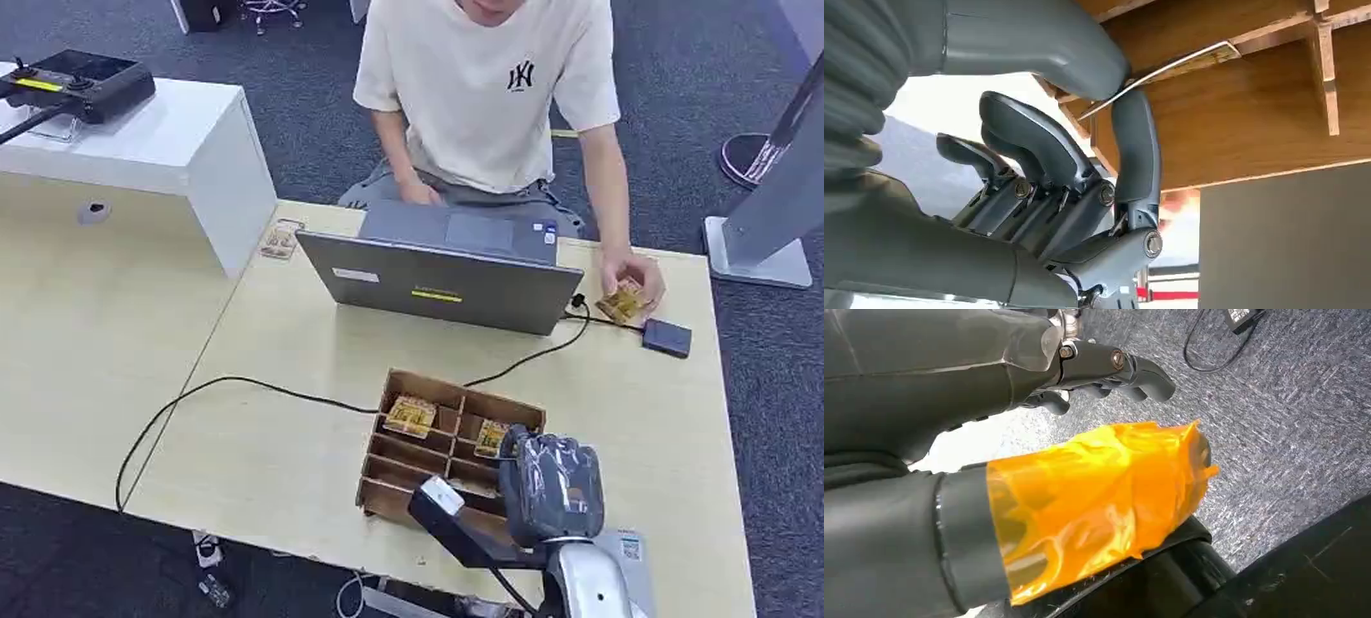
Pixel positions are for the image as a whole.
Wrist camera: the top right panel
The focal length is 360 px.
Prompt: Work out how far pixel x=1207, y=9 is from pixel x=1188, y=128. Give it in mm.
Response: 60mm

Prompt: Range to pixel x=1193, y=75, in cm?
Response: 18.6cm

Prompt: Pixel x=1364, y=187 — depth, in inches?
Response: 10.2in

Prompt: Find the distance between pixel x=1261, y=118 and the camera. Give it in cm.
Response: 15.8cm

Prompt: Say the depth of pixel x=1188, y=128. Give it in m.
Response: 0.176m

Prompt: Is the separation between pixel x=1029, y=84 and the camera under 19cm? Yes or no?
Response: no

